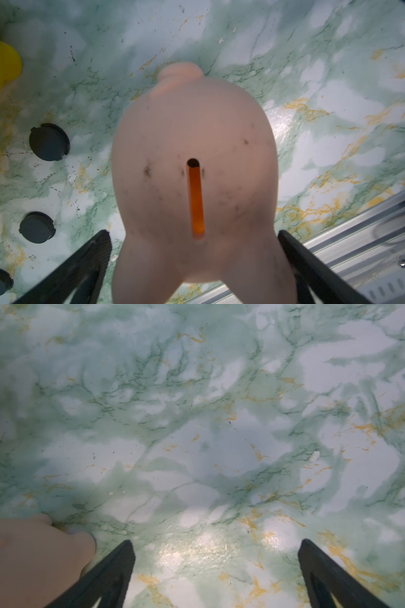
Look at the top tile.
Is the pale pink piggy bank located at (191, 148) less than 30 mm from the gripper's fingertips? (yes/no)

No.

